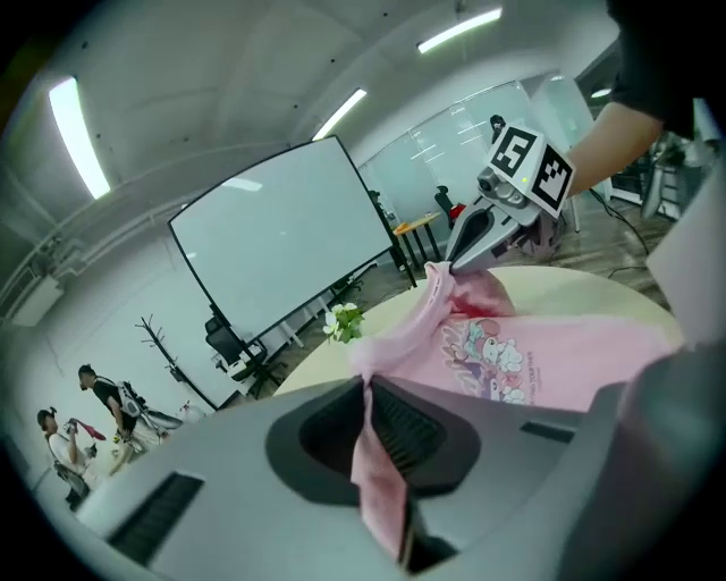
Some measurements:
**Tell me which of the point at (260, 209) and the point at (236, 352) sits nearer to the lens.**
The point at (260, 209) is closest.

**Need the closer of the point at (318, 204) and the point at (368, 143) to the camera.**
Looks like the point at (318, 204).

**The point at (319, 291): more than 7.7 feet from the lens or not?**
No

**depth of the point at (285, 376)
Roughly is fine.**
Close to 7 feet.

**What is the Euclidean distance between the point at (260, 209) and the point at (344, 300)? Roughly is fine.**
It comes to 9 feet.

